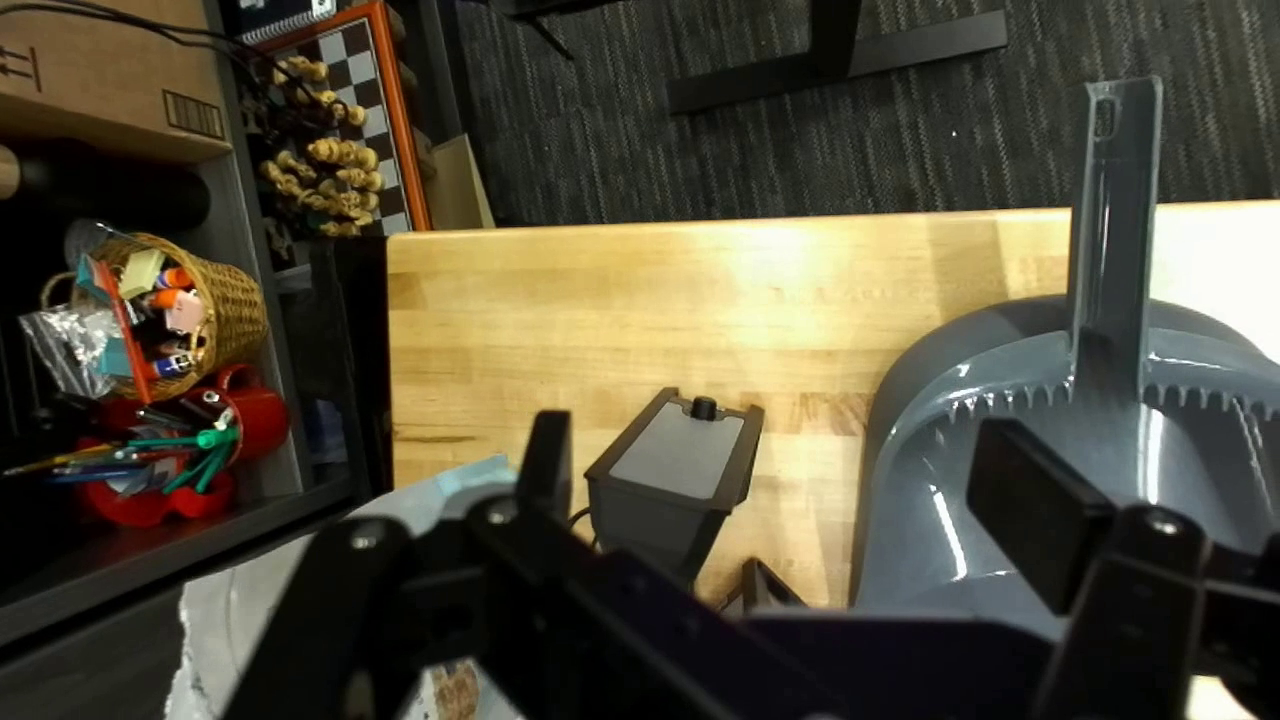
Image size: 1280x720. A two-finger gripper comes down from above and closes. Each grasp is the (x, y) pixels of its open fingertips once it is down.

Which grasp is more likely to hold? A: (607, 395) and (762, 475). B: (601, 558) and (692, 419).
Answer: B

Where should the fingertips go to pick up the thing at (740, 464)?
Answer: [[580, 469], [738, 538]]

